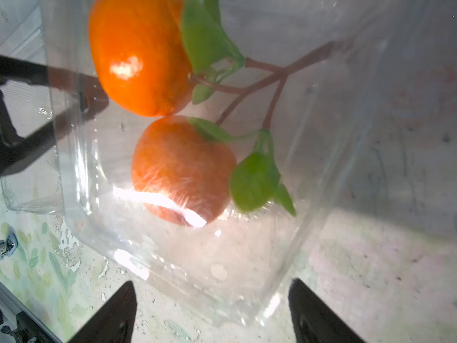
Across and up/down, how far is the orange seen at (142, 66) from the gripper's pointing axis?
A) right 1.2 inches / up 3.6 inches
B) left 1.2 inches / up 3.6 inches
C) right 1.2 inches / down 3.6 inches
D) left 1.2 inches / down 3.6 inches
B
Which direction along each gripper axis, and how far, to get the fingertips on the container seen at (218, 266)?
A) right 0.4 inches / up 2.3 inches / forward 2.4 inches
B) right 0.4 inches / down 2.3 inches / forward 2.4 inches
B
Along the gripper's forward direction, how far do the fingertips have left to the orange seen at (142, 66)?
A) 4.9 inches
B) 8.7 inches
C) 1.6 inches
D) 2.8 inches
C
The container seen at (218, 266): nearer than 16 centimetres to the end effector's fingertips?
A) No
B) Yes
B
